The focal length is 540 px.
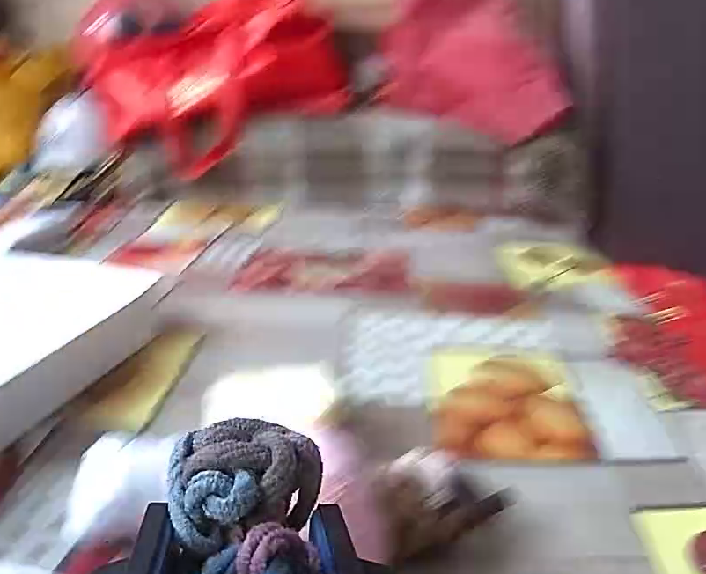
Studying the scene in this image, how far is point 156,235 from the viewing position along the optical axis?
2.064 feet

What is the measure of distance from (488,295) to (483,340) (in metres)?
0.088

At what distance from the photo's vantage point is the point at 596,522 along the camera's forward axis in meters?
0.225

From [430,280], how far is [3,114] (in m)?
0.887

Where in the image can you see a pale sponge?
[268,400]

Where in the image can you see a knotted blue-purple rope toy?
[241, 549]

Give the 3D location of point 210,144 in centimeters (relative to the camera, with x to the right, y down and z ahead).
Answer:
(-20.9, -22.4, 79.9)

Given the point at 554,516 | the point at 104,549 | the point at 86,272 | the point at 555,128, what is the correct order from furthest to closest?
the point at 555,128
the point at 86,272
the point at 554,516
the point at 104,549

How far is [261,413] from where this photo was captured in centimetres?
25.9

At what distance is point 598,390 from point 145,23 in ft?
3.016

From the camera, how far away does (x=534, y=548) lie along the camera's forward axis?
0.210m

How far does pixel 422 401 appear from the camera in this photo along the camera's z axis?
322mm

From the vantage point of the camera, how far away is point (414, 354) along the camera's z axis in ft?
1.226

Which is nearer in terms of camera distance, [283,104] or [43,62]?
[283,104]

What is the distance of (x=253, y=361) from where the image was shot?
35.2 cm

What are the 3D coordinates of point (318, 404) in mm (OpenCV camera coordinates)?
(-17, 57, 262)

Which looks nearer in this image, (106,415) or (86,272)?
(106,415)

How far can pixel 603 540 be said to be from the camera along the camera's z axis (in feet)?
0.700

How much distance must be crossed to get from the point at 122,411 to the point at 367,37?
0.828m
